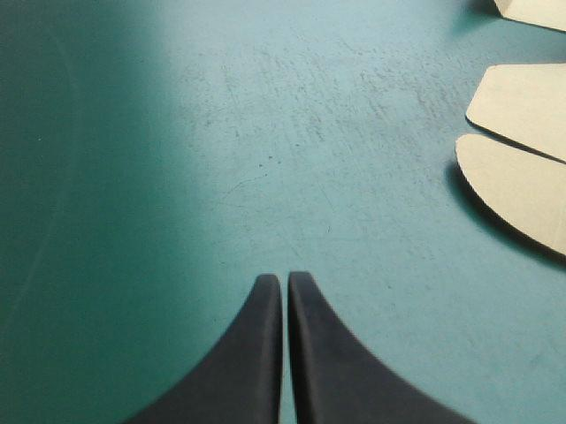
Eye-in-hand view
Compared with pixel <439, 322>, is pixel <454, 190> farther from the camera?
Answer:
yes
Compared with pixel <75, 268>, is pixel <335, 71> farther from the camera?
Answer:
yes
Compared with pixel <351, 172>, is pixel <88, 267> farther from the camera?
Answer:
no
Checking: how far is pixel <211, 277> from my camera right now, in centimetres? Tell me briefly.
Answer:
Depth: 30.1 cm.
Determine the distance from pixel <454, 190> to pixel <439, 322>. In centimetres, please. Tell me briefly.
Answer:
Somewhere around 12.4 cm.
Pixel <351, 172> from pixel <335, 71>, distance, in centimetres? Tell me briefly.
Answer:
Straight line: 16.0 cm.
